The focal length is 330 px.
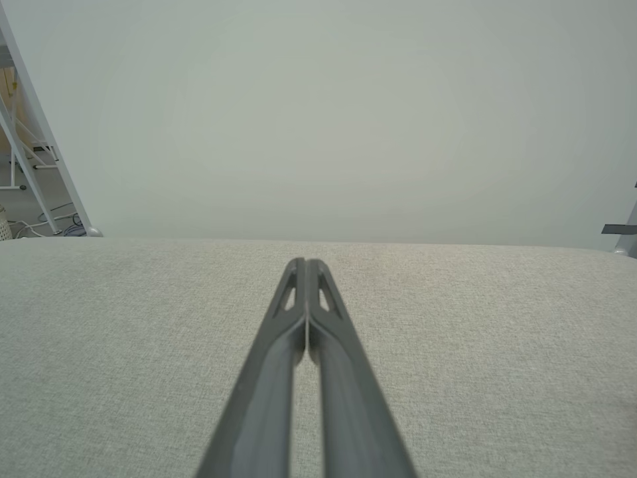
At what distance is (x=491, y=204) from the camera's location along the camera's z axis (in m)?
0.623

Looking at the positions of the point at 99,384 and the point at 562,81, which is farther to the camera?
the point at 562,81

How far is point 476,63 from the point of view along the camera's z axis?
0.510m

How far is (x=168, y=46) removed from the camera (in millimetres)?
549

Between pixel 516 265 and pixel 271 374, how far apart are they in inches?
16.28

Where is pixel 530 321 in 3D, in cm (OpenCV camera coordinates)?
(19.4, 7.6, 30.9)

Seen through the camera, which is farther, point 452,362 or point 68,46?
point 68,46

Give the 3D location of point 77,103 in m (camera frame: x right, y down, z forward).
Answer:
(-0.499, -0.281, 0.628)

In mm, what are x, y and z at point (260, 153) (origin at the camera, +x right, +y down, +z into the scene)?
(-114, -167, 630)

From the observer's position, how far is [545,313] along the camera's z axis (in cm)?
31.9

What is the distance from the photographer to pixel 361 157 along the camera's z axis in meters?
0.608

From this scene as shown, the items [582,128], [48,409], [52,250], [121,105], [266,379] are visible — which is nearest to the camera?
[266,379]

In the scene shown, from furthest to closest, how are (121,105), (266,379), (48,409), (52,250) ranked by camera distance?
(121,105) > (52,250) > (48,409) > (266,379)

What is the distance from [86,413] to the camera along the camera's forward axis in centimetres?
23.2

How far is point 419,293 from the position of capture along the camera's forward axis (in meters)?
0.348

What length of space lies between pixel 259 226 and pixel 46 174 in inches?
91.02

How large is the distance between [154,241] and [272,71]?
345mm

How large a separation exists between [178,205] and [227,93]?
283 millimetres

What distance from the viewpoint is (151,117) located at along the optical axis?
0.622 metres

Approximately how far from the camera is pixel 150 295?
35.2 cm

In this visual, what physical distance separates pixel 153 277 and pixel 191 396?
19.0 centimetres

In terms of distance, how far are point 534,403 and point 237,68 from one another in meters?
0.598

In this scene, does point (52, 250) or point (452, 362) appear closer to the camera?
point (452, 362)
